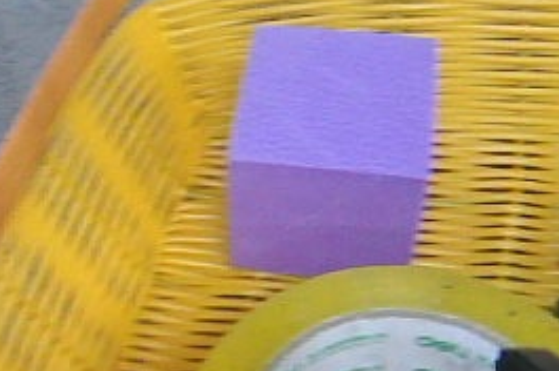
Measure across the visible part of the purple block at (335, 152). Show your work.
Actual span ≈ 6.0 cm
Opposite edges: (230, 145), (432, 160)
Span in the image = √((432 − 230)² + (160 − 145)²) = 203 px
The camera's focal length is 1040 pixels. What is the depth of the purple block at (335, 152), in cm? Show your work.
Depth = focal length × actual span ÷ span in the image = 1040 × 6.0 ÷ 203 = 30.7 cm
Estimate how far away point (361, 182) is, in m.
0.309
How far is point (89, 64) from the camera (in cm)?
35.9
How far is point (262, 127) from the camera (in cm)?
31.9
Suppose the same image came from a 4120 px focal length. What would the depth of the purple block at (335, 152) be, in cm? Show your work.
Depth = focal length × actual span ÷ span in the image = 4120 × 6.0 ÷ 203 = 121.8 cm
